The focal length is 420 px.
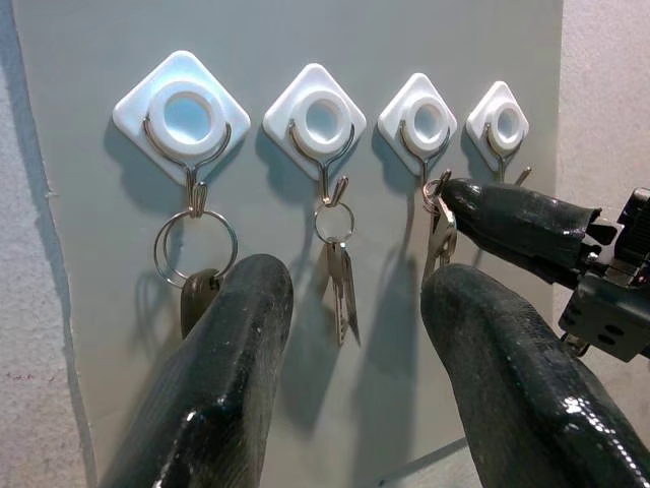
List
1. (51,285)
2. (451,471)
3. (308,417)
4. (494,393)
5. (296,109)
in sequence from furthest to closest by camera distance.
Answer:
1. (451,471)
2. (308,417)
3. (296,109)
4. (51,285)
5. (494,393)

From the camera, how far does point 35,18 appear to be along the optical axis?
0.135m

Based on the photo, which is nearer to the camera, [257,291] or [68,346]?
[257,291]

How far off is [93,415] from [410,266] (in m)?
0.157

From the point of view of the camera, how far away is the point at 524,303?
0.246 feet

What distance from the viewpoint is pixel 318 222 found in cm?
19.2

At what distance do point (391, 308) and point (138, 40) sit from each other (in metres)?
0.163

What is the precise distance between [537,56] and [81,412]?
304 millimetres

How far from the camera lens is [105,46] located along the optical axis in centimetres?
14.5

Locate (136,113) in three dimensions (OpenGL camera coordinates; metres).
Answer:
(-0.069, 0.047, -0.149)

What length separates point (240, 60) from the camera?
167 mm

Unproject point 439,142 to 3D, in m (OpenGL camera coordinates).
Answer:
(0.057, 0.052, -0.212)

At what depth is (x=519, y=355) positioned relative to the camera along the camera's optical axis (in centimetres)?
6.3

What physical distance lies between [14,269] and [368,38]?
17.4 centimetres

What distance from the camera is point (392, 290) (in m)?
0.216

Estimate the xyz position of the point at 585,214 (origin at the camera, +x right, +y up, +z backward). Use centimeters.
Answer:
(10.4, 1.2, -16.6)

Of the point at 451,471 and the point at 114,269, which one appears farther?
the point at 451,471

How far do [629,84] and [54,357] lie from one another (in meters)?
0.401

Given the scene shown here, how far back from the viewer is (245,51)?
168 millimetres

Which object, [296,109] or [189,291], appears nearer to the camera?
[189,291]

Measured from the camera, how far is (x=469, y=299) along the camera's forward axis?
0.264ft

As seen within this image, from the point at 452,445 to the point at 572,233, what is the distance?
158mm

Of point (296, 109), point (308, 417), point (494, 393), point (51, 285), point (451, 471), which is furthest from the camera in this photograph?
point (451, 471)
